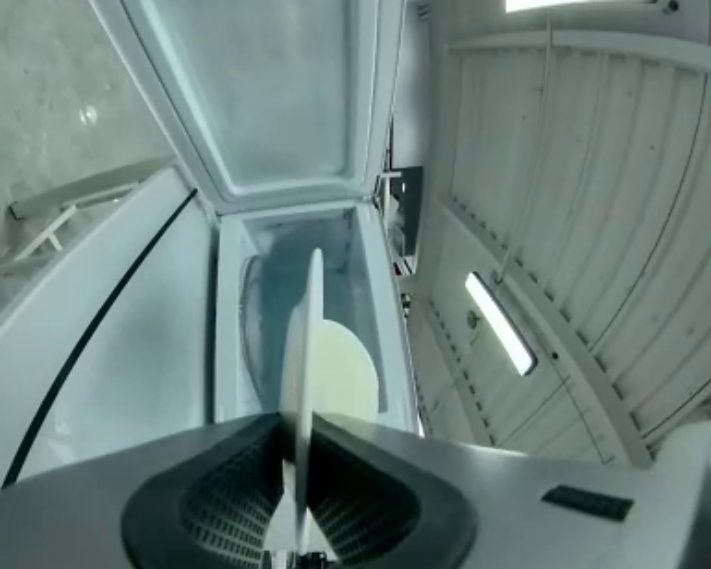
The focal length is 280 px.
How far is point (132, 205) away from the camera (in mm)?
184

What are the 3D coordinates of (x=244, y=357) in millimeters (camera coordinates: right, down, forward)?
(-138, 95, 330)

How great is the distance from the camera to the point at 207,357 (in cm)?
31.1

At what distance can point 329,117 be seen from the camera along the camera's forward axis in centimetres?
26.1

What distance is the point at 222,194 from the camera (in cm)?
32.4

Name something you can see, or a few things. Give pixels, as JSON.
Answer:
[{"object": "dish", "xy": [298, 363]}]

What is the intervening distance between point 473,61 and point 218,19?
2951 millimetres

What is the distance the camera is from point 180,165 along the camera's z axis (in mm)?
278

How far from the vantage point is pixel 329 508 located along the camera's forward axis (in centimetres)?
8.4

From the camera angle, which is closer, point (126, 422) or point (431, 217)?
point (126, 422)

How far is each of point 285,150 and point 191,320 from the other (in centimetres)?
22.5

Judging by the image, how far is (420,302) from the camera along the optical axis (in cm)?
404.7

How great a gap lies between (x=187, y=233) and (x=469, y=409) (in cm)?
333.6

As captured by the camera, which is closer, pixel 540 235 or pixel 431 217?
pixel 540 235

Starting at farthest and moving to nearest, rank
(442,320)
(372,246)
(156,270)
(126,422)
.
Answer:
1. (442,320)
2. (372,246)
3. (156,270)
4. (126,422)

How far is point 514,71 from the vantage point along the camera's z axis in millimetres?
1762

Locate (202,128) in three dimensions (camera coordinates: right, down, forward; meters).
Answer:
(-0.146, -0.158, 0.227)

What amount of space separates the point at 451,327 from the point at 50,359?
3.666 m
